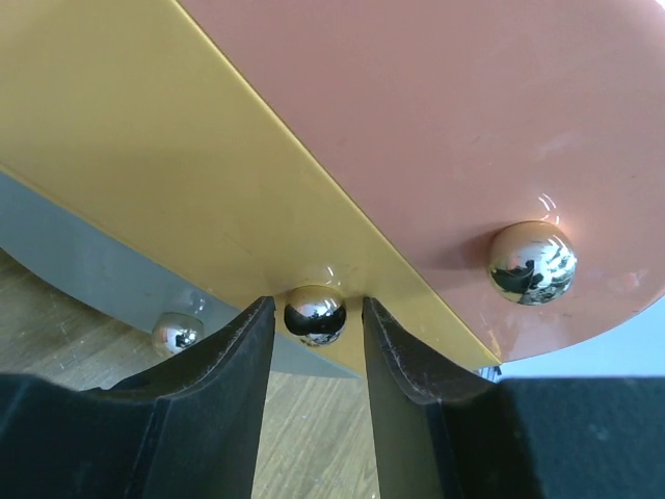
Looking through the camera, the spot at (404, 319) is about 16 centimetres away.
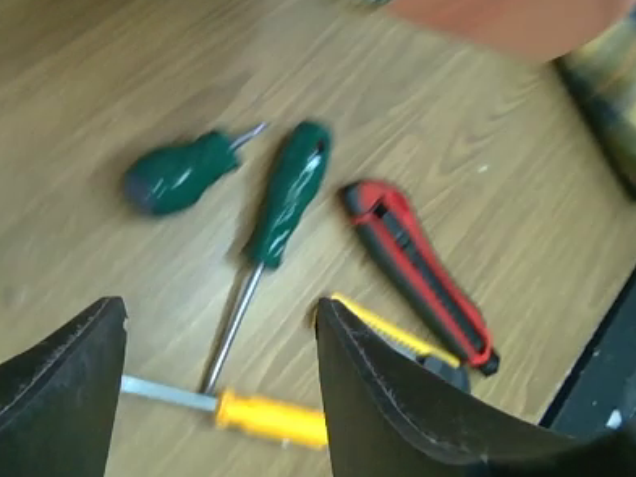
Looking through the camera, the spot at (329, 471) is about 36 centimetres away.
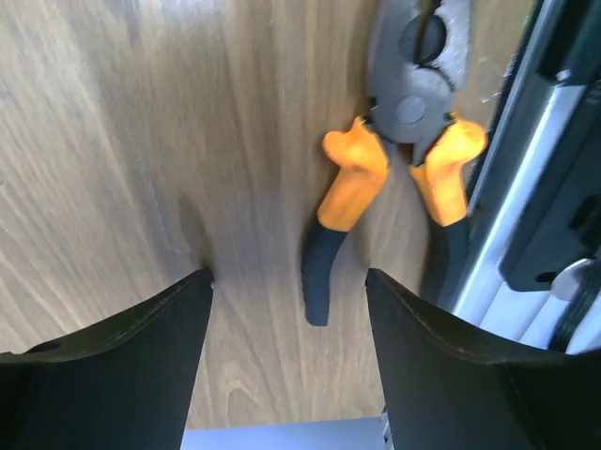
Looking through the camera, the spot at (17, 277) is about 15 centimetres away.
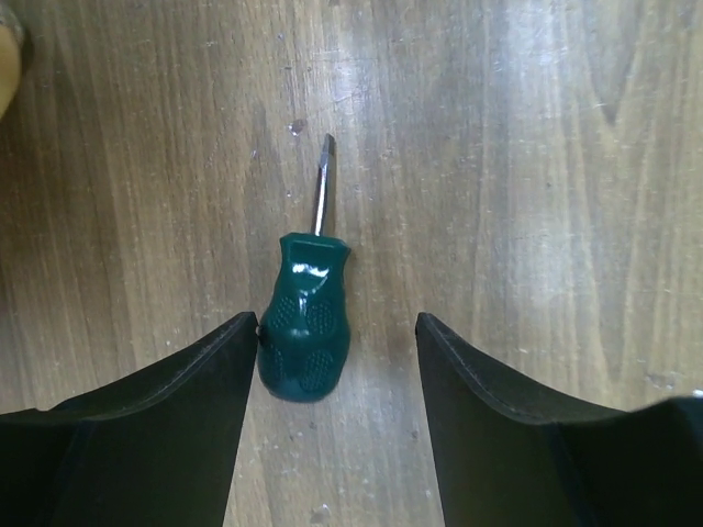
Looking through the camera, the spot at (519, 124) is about 16 centimetres away.
